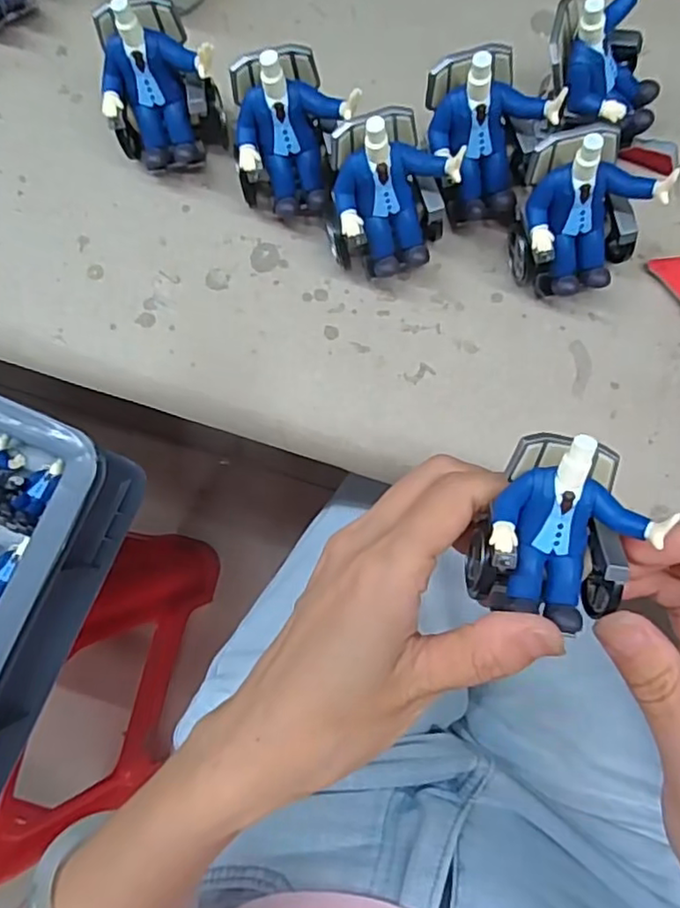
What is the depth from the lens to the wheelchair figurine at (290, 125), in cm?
26.9
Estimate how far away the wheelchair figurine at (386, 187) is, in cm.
26.3
